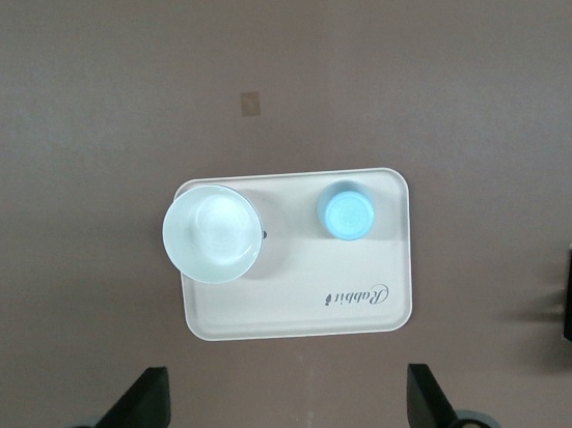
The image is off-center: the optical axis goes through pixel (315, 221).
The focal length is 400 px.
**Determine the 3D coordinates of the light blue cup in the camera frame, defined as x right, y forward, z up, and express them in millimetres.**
(32, 423, 9)

